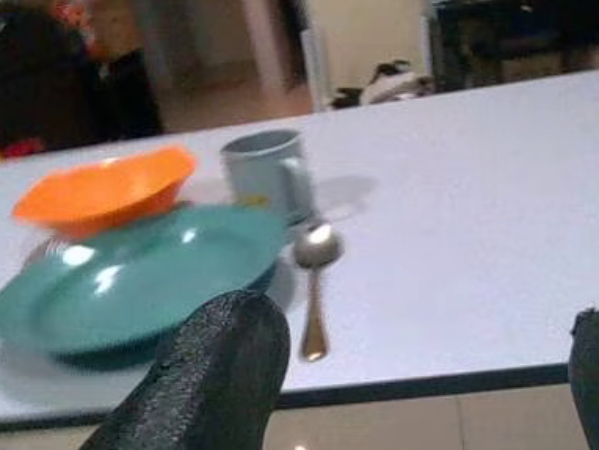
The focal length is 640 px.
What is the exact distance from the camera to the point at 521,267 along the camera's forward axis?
45.1 cm

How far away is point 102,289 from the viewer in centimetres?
53.8

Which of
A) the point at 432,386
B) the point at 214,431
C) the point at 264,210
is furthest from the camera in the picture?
the point at 264,210

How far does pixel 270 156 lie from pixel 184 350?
483mm

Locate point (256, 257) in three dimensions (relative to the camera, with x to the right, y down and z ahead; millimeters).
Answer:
(-32, 26, 503)

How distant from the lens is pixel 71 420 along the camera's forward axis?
16.04 inches

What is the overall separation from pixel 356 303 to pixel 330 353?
0.061 m

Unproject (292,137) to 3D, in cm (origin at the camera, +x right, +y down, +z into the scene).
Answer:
(-0.5, -8.0, 61.0)

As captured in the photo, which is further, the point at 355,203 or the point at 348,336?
the point at 355,203

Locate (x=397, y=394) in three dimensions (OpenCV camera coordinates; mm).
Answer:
(58, 100, 370)

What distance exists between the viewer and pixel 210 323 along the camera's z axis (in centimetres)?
8.5

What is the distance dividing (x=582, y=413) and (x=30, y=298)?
507 millimetres

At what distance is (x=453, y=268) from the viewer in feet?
1.541

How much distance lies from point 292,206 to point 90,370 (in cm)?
22.1

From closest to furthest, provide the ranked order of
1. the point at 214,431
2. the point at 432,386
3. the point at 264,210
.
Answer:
the point at 214,431, the point at 432,386, the point at 264,210

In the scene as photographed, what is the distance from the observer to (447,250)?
0.501 meters

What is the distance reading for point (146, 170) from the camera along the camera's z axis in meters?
0.718

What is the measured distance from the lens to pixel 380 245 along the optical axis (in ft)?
1.751

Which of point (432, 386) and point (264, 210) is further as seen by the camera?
point (264, 210)

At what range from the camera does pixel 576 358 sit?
9.3 centimetres

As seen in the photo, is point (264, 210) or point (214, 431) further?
point (264, 210)

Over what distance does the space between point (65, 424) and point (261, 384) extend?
0.371 m

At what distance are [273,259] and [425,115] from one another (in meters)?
0.470
